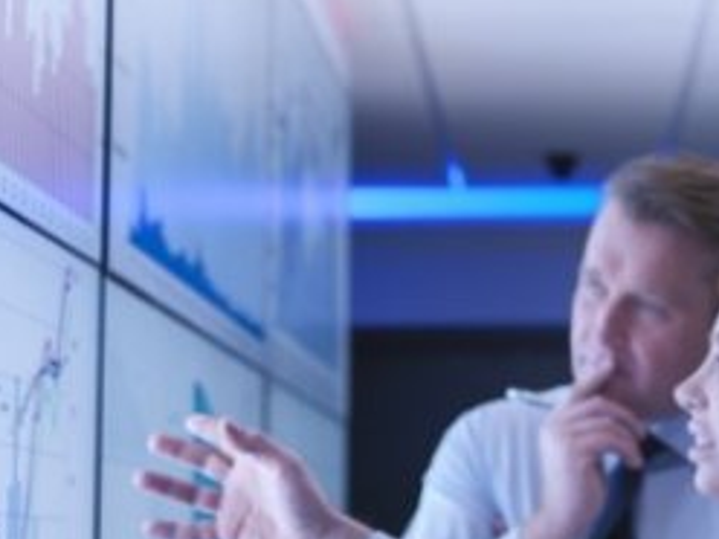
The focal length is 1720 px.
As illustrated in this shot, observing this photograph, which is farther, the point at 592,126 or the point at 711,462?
the point at 592,126

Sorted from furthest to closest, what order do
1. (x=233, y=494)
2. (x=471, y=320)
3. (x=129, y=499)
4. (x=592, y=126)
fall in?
(x=471, y=320)
(x=592, y=126)
(x=129, y=499)
(x=233, y=494)

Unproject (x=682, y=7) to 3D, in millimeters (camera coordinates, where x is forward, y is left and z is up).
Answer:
(3877, -727, 588)

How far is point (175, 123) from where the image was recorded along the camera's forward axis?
2207 millimetres

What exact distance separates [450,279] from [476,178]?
0.42 meters

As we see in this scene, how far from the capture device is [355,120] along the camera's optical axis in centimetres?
499

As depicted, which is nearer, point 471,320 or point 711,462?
point 711,462

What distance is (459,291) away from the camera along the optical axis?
5974 millimetres

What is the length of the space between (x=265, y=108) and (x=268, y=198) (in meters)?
0.15

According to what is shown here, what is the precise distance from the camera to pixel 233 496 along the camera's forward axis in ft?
5.40

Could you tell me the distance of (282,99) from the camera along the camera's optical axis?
314 cm

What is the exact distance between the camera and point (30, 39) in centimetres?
165

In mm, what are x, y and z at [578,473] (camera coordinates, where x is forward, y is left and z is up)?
(2074, -267, -249)

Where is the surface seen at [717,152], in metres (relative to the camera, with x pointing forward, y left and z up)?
(5.34, -1.11, 0.36)

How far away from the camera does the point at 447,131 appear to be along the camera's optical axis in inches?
201

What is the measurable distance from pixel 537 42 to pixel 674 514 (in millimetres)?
2164

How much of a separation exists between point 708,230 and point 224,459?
31.9 inches

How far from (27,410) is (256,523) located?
237 mm

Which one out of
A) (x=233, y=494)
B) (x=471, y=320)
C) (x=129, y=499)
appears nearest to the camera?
(x=233, y=494)

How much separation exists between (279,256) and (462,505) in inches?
33.4

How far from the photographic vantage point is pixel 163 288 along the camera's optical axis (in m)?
2.12

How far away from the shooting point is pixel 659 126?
4.97m

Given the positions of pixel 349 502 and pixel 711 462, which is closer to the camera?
pixel 711 462
